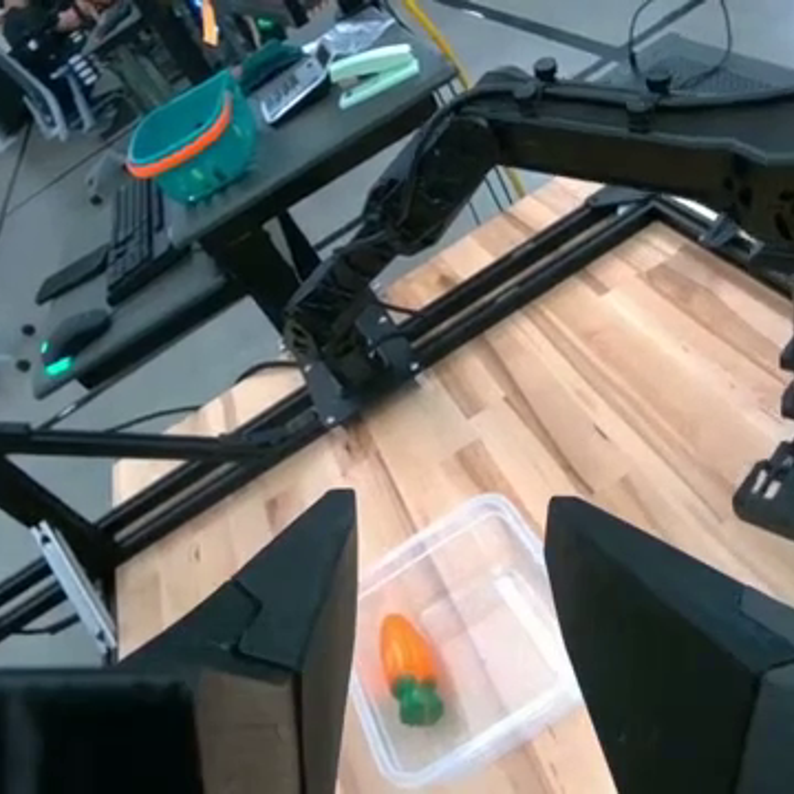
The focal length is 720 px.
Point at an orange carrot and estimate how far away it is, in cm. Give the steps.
Location: (411, 664)
Endpoints: (402, 617), (418, 723)
Apparent size = √((418 − 402)² + (723 − 617)²) = 107 px
True size ≈ 8.3 cm
Distance from the camera = focal length × true size / apparent size = 720 × 8.3 / 107 = 55.9 cm
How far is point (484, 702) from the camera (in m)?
0.520
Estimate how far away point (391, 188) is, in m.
0.471
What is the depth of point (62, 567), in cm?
75.1
